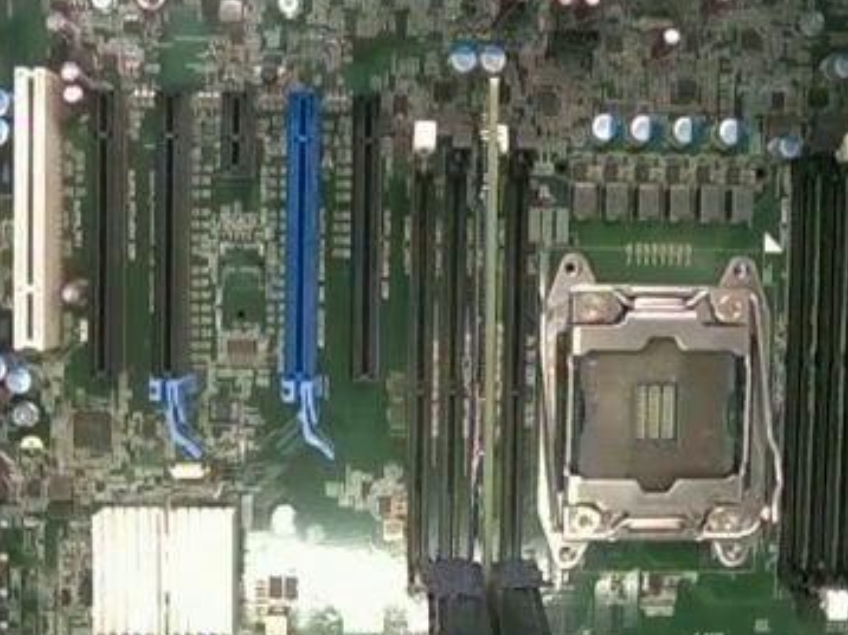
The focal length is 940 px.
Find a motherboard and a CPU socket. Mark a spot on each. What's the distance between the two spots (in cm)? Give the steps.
Motherboard: pixel (356, 276), depth ≈ 30.1 cm
CPU socket: pixel (654, 441), depth ≈ 30.7 cm
Difference across the image ≈ 11.2 cm
Depth difference = 30.7 - 30.1 = 0.6 cm
Total distance = sqrt(difference across the image^2 + depth difference^2) = sqrt(11.2^2 + 0.6^2) = 11.2 cm
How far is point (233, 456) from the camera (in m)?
0.303
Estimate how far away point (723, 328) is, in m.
0.303
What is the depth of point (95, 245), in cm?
29.1
